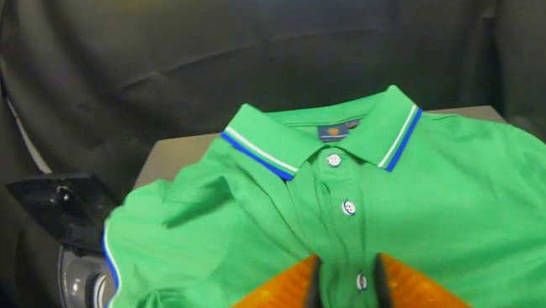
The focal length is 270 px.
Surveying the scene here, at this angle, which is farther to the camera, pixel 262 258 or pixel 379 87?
pixel 379 87

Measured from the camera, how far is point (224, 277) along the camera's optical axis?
138 millimetres

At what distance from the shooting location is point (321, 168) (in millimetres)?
186

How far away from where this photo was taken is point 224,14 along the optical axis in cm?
61.1

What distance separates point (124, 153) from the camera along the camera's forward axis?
0.821 metres

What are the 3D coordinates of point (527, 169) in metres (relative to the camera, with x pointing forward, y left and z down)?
(0.128, -0.171, 0.014)

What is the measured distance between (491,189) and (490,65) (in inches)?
32.66

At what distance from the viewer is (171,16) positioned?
0.601 m

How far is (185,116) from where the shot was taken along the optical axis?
77.4 cm

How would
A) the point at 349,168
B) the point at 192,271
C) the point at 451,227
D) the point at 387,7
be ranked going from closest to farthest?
1. the point at 451,227
2. the point at 192,271
3. the point at 349,168
4. the point at 387,7

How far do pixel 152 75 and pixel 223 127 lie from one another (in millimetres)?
279

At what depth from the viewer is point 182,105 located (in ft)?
2.471

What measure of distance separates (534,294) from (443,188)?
9.6cm

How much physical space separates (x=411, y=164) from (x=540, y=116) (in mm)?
776

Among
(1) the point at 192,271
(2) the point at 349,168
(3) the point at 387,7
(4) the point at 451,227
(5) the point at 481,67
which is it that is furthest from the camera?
(5) the point at 481,67

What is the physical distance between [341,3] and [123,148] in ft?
2.652

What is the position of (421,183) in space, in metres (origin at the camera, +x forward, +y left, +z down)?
(0.152, -0.092, 0.022)

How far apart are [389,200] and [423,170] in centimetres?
3.5

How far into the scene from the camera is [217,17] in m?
0.614

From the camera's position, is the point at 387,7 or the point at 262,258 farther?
the point at 387,7

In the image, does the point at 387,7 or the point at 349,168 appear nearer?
the point at 349,168

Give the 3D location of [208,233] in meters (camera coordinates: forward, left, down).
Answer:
(0.172, 0.046, 0.059)

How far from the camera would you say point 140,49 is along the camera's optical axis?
64.2 cm
